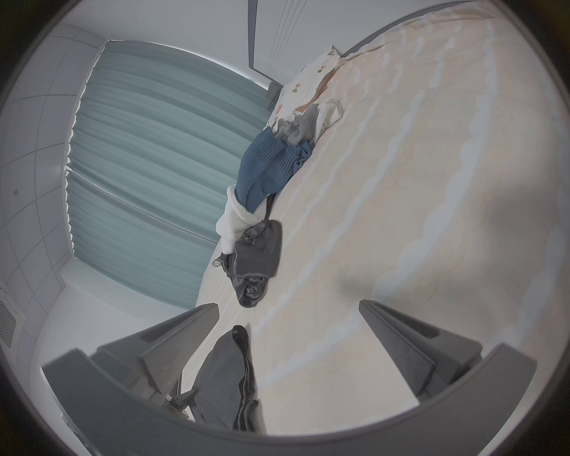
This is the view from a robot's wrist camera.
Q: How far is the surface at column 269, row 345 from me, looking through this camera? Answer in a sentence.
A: The surface at column 269, row 345 has a depth from the camera of 6.7 in.
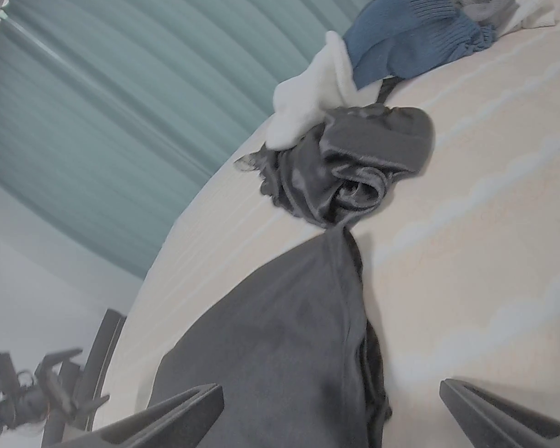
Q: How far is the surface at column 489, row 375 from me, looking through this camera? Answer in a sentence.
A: The surface at column 489, row 375 has a depth from the camera of 2.3 in.
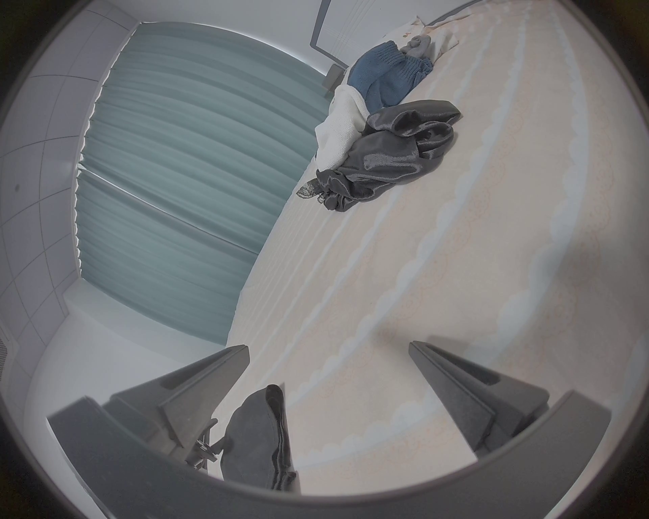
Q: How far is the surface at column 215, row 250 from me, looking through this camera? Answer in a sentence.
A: The surface at column 215, row 250 has a depth from the camera of 61.0 in.
